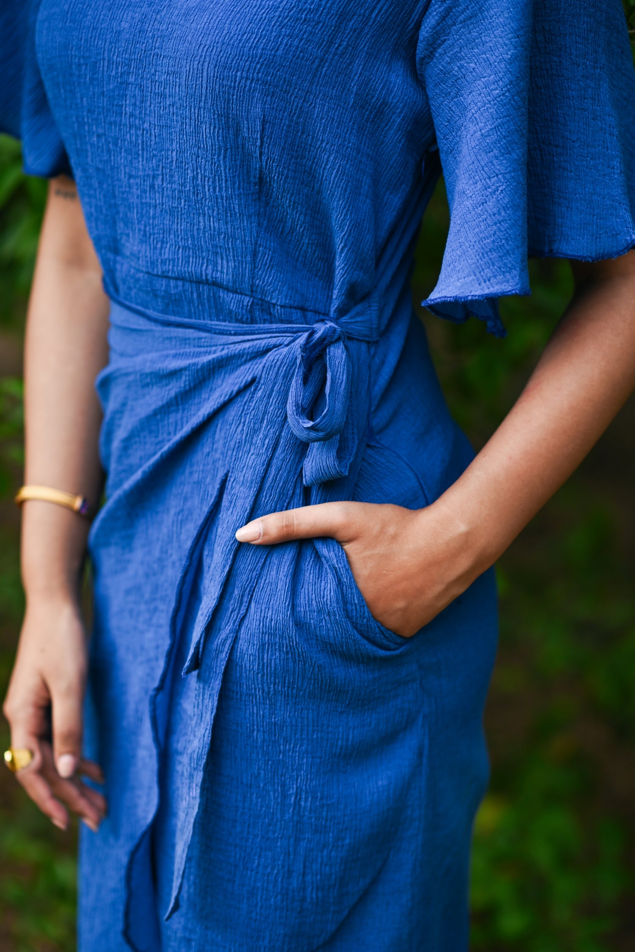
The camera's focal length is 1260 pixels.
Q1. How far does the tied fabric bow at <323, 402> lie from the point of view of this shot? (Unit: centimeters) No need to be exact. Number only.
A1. 85

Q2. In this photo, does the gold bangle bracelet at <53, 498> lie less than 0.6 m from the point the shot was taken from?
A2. no

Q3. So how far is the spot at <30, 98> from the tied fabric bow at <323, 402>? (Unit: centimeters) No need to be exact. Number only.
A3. 36

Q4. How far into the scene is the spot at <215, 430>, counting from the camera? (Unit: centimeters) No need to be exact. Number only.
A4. 86

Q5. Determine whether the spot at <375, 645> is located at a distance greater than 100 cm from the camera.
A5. no

